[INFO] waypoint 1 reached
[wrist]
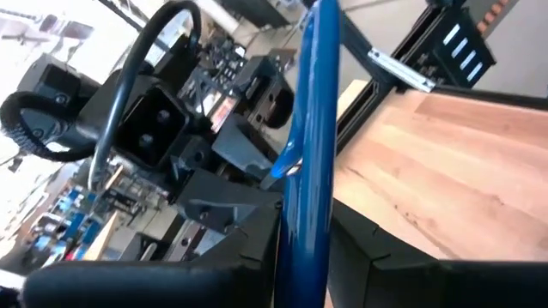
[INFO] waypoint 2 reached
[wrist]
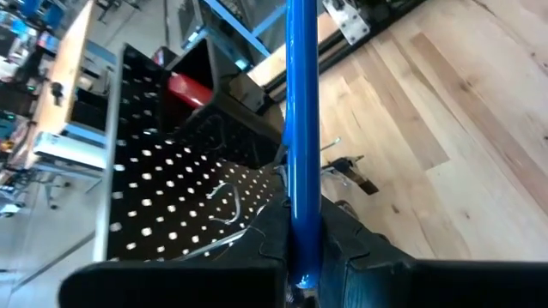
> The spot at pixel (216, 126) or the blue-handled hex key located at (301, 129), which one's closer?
The nearer one is the blue-handled hex key located at (301, 129).
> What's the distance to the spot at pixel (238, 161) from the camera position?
Maybe 345 mm.
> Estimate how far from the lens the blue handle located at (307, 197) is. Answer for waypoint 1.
Close to 69 mm.
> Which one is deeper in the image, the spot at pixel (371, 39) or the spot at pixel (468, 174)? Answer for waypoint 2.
I think the spot at pixel (371, 39).
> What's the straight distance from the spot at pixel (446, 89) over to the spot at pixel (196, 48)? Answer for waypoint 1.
About 513 mm, straight-line.
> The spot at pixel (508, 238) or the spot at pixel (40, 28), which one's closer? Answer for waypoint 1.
The spot at pixel (508, 238) is closer.
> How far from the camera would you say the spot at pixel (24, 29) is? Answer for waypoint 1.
The depth is 3543 mm.
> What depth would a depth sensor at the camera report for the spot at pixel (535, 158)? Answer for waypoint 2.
It's roughly 390 mm from the lens.
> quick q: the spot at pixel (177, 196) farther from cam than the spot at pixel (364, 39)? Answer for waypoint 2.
No.
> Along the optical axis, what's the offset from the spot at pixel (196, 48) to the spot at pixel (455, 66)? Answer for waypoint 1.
It's 476 mm farther away.
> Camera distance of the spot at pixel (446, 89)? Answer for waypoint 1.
The depth is 528 mm.
